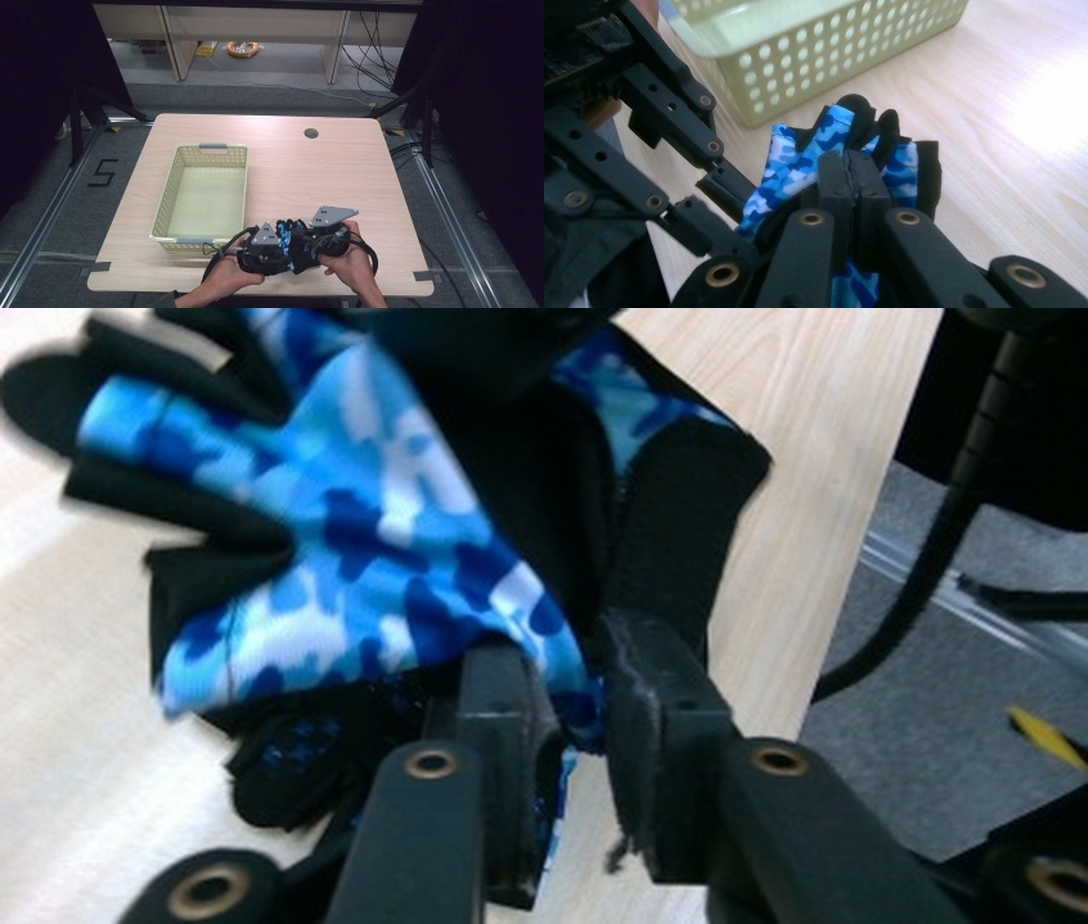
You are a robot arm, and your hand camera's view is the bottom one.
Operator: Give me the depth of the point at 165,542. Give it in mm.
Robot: Somewhere near 160 millimeters.
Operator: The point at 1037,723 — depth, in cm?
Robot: Roughly 109.2 centimeters.
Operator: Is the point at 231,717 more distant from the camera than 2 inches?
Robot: yes
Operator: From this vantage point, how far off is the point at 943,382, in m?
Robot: It's 0.973 meters away.
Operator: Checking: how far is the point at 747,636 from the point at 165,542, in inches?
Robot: Around 6.5 inches, point to point.
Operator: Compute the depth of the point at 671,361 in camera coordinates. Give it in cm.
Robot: Approximately 25.3 centimeters.
